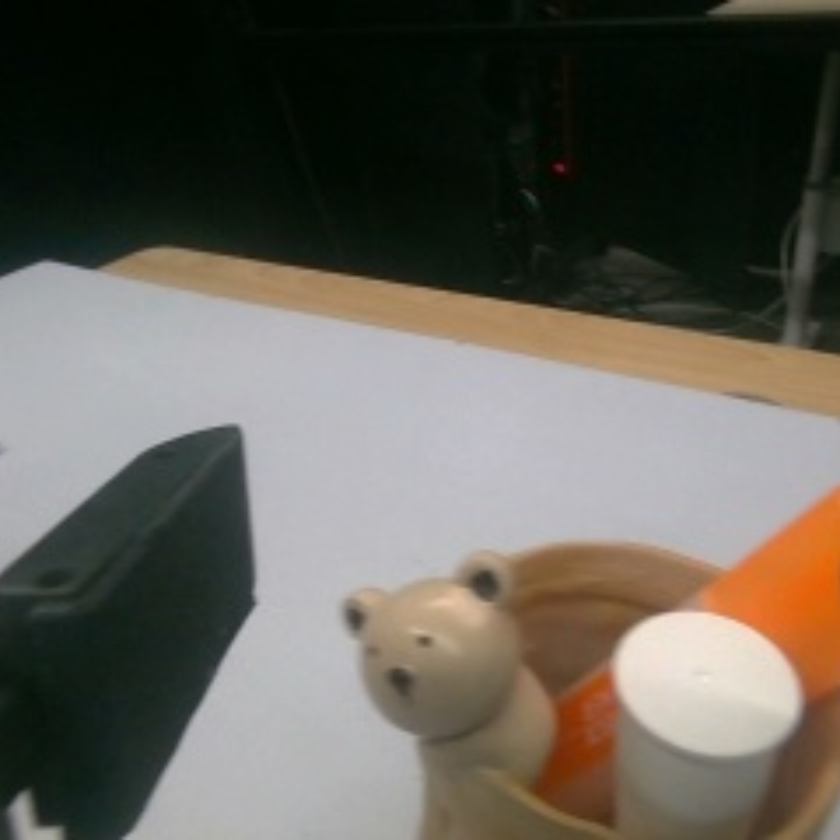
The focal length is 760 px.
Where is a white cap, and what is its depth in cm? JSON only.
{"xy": [701, 698], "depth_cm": 10.9}
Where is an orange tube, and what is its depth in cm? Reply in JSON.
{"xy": [775, 586], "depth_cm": 12.4}
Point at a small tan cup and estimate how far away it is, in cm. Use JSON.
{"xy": [565, 607], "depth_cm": 17.5}
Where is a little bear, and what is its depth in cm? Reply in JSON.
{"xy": [432, 673], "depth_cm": 11.8}
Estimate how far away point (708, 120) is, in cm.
168.1
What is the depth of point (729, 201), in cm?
173.0
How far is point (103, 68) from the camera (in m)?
1.113
